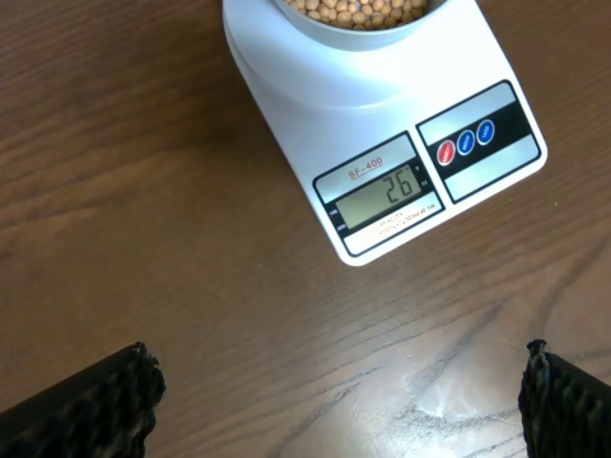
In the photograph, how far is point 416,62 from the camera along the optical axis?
244mm

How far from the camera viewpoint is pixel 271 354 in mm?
272

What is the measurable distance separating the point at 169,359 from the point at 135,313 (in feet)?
0.121

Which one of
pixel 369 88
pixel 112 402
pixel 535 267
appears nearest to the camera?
pixel 112 402

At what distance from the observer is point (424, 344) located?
0.267 metres

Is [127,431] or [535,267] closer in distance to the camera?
[127,431]

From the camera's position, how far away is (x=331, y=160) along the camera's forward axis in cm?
25.2

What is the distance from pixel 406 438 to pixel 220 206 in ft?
0.641

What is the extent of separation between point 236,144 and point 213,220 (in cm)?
5.2

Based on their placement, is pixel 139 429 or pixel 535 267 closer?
pixel 139 429

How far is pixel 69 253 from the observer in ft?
0.921

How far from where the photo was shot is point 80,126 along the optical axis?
28.3 centimetres

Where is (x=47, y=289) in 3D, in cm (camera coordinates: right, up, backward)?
(-16.5, -3.9, -28.1)

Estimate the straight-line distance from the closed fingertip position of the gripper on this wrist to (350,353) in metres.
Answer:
0.183

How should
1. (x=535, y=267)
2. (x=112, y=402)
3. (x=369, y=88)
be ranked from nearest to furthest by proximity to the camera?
(x=112, y=402)
(x=369, y=88)
(x=535, y=267)

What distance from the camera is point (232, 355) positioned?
27.4cm

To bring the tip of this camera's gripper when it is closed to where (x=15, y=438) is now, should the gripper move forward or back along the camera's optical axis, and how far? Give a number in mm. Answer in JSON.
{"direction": "back", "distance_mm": 30}

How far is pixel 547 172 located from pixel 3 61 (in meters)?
0.368

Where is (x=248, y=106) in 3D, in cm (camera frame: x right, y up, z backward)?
(-3.7, 8.1, -27.8)

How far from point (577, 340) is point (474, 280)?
0.083 metres

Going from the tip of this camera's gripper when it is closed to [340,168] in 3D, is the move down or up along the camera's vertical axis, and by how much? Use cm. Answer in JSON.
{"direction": "up", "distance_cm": 7.1}

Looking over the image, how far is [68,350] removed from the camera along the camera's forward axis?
279 mm

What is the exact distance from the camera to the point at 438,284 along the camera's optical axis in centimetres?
26.8

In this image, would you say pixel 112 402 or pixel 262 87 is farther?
pixel 262 87

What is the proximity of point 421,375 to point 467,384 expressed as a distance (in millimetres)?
32

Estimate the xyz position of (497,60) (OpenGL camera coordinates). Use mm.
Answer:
(121, 106, -249)

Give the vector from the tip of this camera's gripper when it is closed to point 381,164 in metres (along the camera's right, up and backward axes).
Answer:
(0.039, 0.074, -0.157)
